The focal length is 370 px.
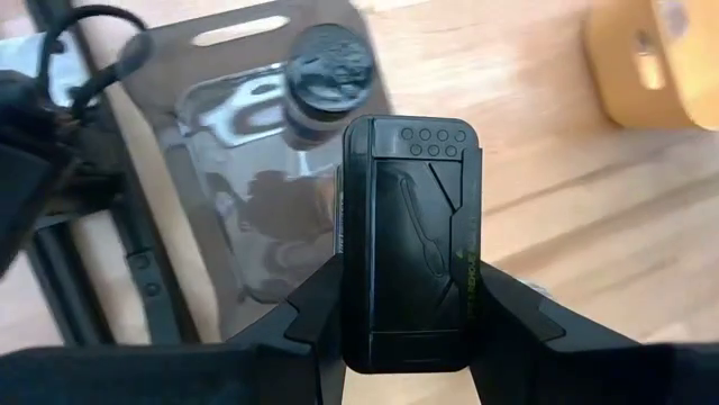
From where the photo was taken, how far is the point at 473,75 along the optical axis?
32.0cm

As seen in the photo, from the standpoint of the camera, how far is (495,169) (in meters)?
0.33

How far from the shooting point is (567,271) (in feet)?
1.16

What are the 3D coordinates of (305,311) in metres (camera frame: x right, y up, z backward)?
(-0.011, -0.020, -0.068)

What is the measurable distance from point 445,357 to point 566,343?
1.21 inches

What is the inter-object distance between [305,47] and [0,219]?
139 mm

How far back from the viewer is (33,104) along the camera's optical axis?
13.2 cm

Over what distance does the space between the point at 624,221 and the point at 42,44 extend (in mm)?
502

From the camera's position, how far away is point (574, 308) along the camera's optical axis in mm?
359

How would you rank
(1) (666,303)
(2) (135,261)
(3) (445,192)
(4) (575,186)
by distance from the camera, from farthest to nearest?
1. (1) (666,303)
2. (4) (575,186)
3. (2) (135,261)
4. (3) (445,192)

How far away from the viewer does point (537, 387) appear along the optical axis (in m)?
0.06

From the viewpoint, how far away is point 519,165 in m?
0.34

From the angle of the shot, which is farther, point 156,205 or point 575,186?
point 575,186

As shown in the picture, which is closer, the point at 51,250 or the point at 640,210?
the point at 51,250

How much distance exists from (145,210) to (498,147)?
29.3 cm

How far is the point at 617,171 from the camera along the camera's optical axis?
14.10 inches

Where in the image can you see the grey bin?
(243, 169)

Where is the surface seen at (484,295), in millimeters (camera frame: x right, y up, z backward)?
(26, -19, -77)
